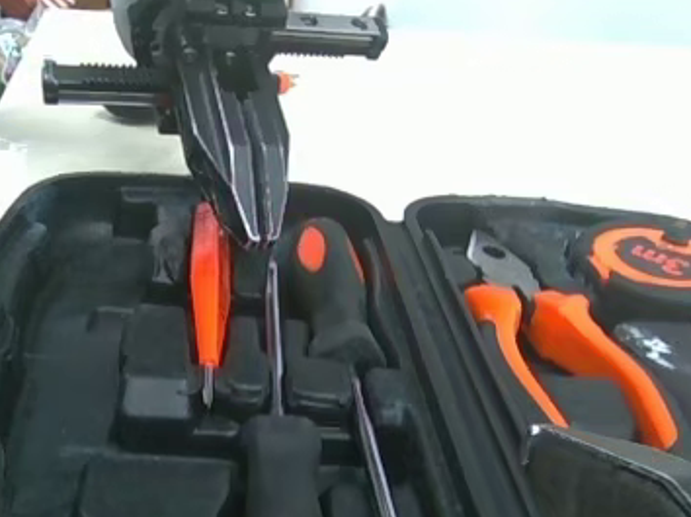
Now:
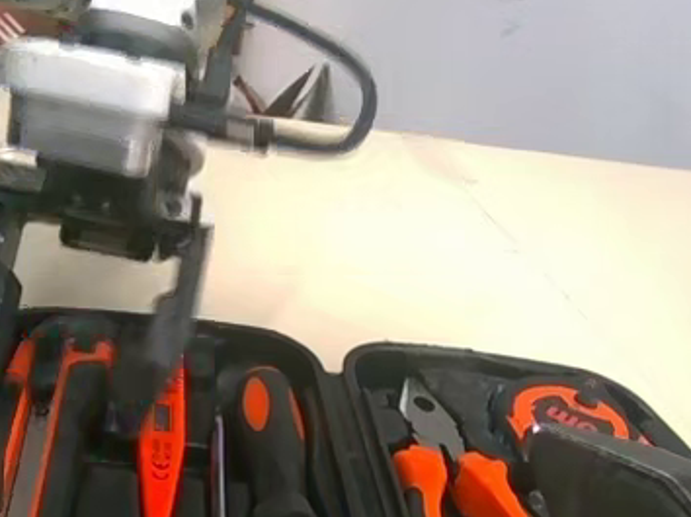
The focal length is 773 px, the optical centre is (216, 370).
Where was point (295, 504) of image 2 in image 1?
[355, 330]
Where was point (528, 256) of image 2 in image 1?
[604, 137]
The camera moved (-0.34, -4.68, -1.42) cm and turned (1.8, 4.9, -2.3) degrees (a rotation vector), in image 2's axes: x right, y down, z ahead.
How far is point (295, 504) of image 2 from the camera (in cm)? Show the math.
Same point in image 1: (355, 330)
Lens distortion: small
With the camera's turn undone = (355, 330) rotated by (-1.8, -4.9, 2.3) degrees = (289, 359)
Shift in y = 359 − 504 = -145 px
Pixels from centre = 359 − 370 = -11 px
Depth = (focal length × move down − pixels from centre × move ahead) / shift = (773 × (-4.68) − (-11) × (-1.42)) / (-145) = (-3617.64 − 15.62) / (-145) = -3633.26 / (-145) = 25.1 cm
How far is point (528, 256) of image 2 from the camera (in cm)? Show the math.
Same point in image 1: (604, 137)
Lens distortion: small
With the camera's turn undone = (604, 137) rotated by (-1.8, -4.9, 2.3) degrees = (530, 185)
Shift in y = 185 − 256 = -71 px
Pixels from centre = 185 − 370 = -185 px
Depth = (focal length × move down − pixels from centre × move ahead) / shift = (773 × (-4.68) − (-185) × (-1.42)) / (-71) = (-3617.64 − 262.7) / (-71) = -3880.34 / (-71) = 54.7 cm
